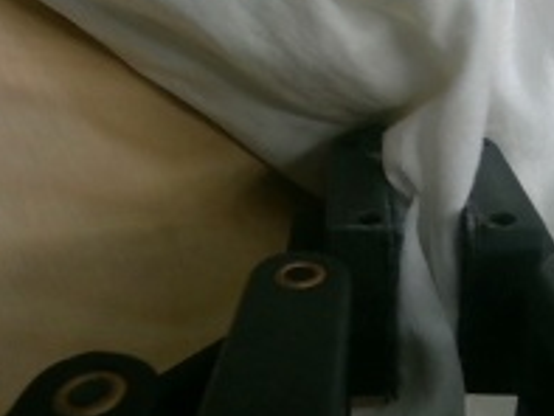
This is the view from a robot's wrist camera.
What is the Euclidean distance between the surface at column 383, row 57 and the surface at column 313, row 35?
approximately 0.4 inches
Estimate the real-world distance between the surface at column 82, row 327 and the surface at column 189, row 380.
approximately 1.7 inches
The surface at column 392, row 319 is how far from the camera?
approximately 3.1 inches
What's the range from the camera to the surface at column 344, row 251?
approximately 3.1 inches
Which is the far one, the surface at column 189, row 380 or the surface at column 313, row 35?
the surface at column 313, row 35
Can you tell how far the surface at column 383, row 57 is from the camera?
approximately 3.6 inches
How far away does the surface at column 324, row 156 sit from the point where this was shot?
approximately 4.1 inches
